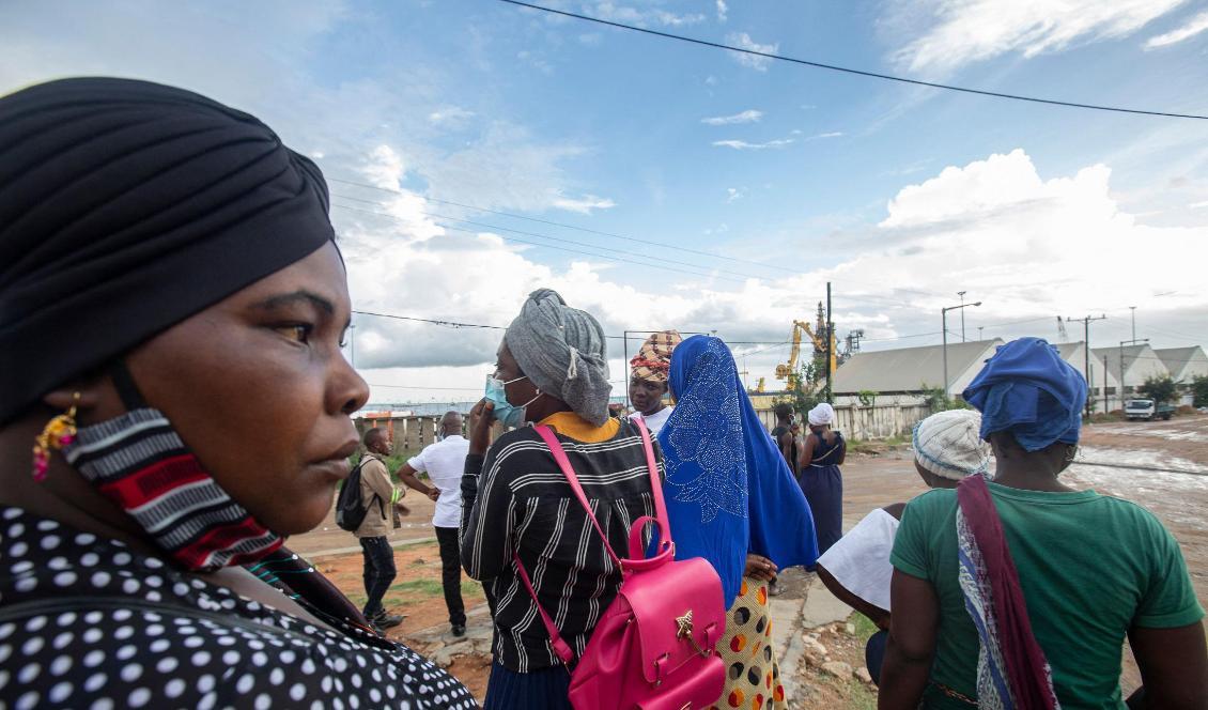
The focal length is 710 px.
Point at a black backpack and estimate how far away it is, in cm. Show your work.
Position in the image: (352, 502)
Endpoints: (349, 530), (362, 457)
Apparent size = sqrt((362 - 349)^2 + (530 - 457)^2) = 74 px
True size ≈ 43.6 cm
Distance from the camera = focal length * true size / apparent size = 710 * 43.6 / 74 = 418.3 cm
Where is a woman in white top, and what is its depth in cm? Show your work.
Position in the image: (879, 528)
Endpoints: (849, 605), (968, 410)
Apparent size = sqrt((968 - 849)^2 + (605 - 410)^2) = 228 px
True size ≈ 63.8 cm
Distance from the camera = focal length * true size / apparent size = 710 * 63.8 / 228 = 198.7 cm
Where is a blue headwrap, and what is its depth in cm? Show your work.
Position in the image: (726, 471)
Endpoints: (685, 341), (733, 599)
Apparent size = sqrt((733 - 685)^2 + (599 - 341)^2) = 262 px
True size ≈ 77.7 cm
Distance from the camera = focal length * true size / apparent size = 710 * 77.7 / 262 = 210.6 cm
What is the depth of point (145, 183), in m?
0.817
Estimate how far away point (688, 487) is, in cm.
204.0
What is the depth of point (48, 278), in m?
0.782
